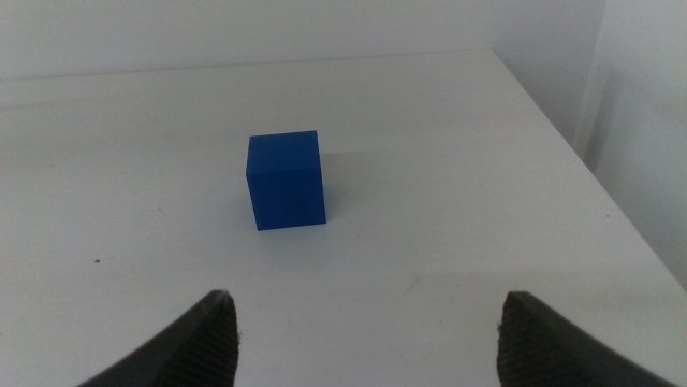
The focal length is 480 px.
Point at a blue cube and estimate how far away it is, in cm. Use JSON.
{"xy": [282, 167], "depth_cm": 32.7}
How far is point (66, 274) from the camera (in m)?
0.328
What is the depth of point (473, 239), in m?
0.335
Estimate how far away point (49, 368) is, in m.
0.269
